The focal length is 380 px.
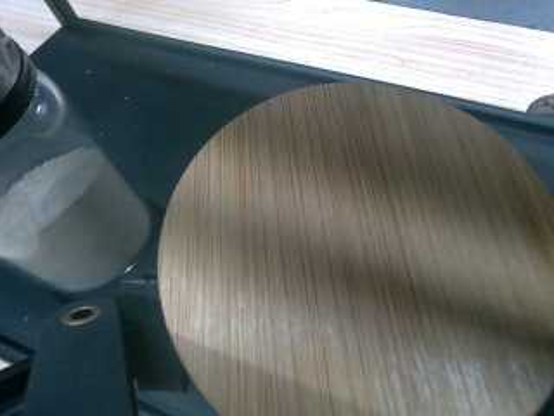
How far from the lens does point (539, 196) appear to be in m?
0.07

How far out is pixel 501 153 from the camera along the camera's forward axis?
0.07 metres

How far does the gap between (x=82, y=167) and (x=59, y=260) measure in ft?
0.13

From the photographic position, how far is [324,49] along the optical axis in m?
0.24

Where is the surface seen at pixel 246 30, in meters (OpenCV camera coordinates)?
(-0.020, -0.122, 0.260)

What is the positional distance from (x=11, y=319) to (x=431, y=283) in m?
0.18

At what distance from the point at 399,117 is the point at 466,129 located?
0.01m

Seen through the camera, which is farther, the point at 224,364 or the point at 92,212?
the point at 92,212

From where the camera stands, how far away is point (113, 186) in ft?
0.49

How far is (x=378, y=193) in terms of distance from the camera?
0.07 m

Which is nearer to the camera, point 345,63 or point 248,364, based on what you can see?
point 248,364

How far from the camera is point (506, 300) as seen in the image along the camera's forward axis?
61mm

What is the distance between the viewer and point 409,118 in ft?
0.26

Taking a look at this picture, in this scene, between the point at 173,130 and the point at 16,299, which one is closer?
the point at 16,299

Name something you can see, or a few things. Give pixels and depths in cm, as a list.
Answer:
- round wooden lid [369, 252]: 6.7 cm

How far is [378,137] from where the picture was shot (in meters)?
0.08

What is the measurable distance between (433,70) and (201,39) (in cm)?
15.4

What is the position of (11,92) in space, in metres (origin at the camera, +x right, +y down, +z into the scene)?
(-0.068, -0.030, 0.103)
